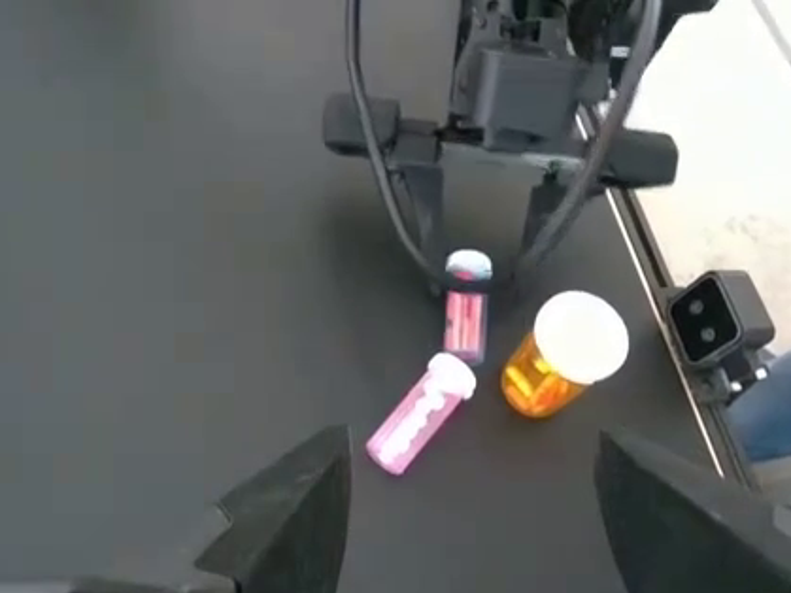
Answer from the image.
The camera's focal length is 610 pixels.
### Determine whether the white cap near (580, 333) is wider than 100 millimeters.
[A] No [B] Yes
[A] No

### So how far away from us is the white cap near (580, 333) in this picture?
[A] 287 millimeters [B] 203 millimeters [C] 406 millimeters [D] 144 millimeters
[A] 287 millimeters

